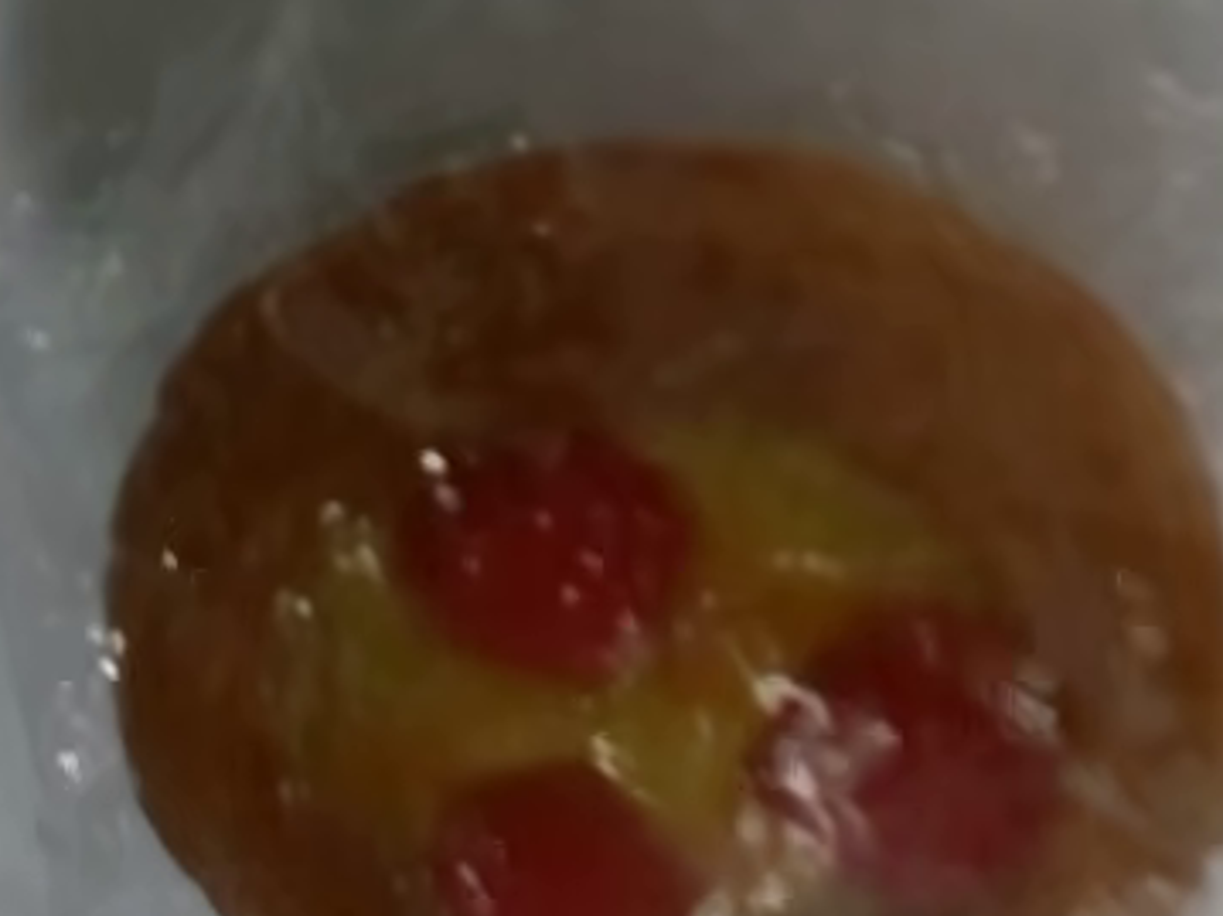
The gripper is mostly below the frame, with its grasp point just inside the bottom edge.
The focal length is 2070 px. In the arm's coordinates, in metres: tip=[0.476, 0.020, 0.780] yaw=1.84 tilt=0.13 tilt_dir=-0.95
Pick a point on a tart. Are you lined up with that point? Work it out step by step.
Tart: at (689, 641)
Where the gripper would land: (525, 790)
Offset right in the image ≈ 0.009 m
Offset up in the image ≈ 0.011 m
Image right, in the arm's axes = (cos(yaw), sin(yaw)) = (cos(1.84), sin(1.84)) = (-0.266, 0.964)
Image up, in the arm's axes = (-sin(yaw), cos(yaw)) = (-0.964, -0.266)
Move = offset right · image right + offset up · image up = 0.009 · (-0.266, 0.964) + 0.011 · (-0.964, -0.266) = (-0.013, 0.006) m
Target = tip + move = (0.476, 0.020) + (-0.013, 0.006) = (0.463, 0.026) m
Length of the move = √((-0.013)² + 0.006²) = 0.014 m
Lined up (within 0.02 m)? 0.014 < 0.02, so yes
